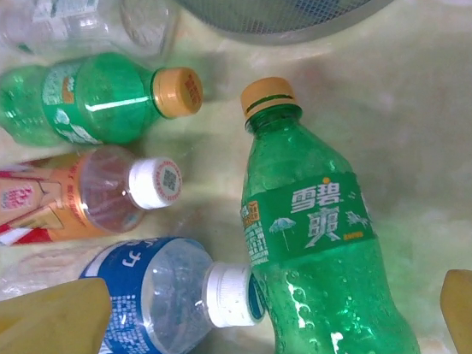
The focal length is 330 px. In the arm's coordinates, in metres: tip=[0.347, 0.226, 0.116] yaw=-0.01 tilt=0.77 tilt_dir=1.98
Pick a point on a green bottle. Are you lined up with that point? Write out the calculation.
Green bottle: pixel (321, 254)
Going straight down, the gripper lands at: (314, 277)
Offset right in the image ≈ 0.003 m
Offset up in the image ≈ 0.008 m
Image right, in the arm's axes = (cos(yaw), sin(yaw)) = (cos(-0.01), sin(-0.01)) = (1.000, -0.010)
Image up, in the arm's axes = (-sin(yaw), cos(yaw)) = (0.010, 1.000)
Move = offset right * image right + offset up * image up = 0.003 * (1.000, -0.010) + 0.008 * (0.010, 1.000) = (0.003, 0.008) m
Target = tip + move = (0.347, 0.226) + (0.003, 0.008) = (0.350, 0.234) m
Length of the move = sqrt(0.003^2 + 0.008^2) = 0.009 m
Lined up (within 0.02 m)? 0.009 < 0.02, so yes
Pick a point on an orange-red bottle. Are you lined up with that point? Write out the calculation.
Orange-red bottle: pixel (69, 203)
Going straight down, the gripper lands at: (314, 277)
Offset right in the image ≈ -0.141 m
Offset up in the image ≈ 0.038 m
Image right, in the arm's axes = (cos(yaw), sin(yaw)) = (cos(-0.01), sin(-0.01)) = (1.000, -0.010)
Image up, in the arm's axes = (-sin(yaw), cos(yaw)) = (0.010, 1.000)
Move = offset right * image right + offset up * image up = -0.141 * (1.000, -0.010) + 0.038 * (0.010, 1.000) = (-0.141, 0.039) m
Target = tip + move = (0.347, 0.226) + (-0.141, 0.039) = (0.206, 0.265) m
Length of the move = sqrt((-0.141)^2 + 0.039^2) = 0.146 m
Lined up (within 0.02 m)? 0.146 >= 0.02, so no
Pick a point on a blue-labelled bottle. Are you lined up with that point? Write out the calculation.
Blue-labelled bottle: pixel (155, 297)
Going straight down, the gripper lands at: (314, 277)
Offset right in the image ≈ -0.081 m
Offset up in the image ≈ -0.012 m
Image right, in the arm's axes = (cos(yaw), sin(yaw)) = (cos(-0.01), sin(-0.01)) = (1.000, -0.010)
Image up, in the arm's axes = (-sin(yaw), cos(yaw)) = (0.010, 1.000)
Move = offset right * image right + offset up * image up = -0.081 * (1.000, -0.010) + (-0.012) * (0.010, 1.000) = (-0.081, -0.011) m
Target = tip + move = (0.347, 0.226) + (-0.081, -0.011) = (0.266, 0.215) m
Length of the move = sqrt((-0.081)^2 + (-0.011)^2) = 0.082 m
Lined up (within 0.02 m)? 0.082 >= 0.02, so no
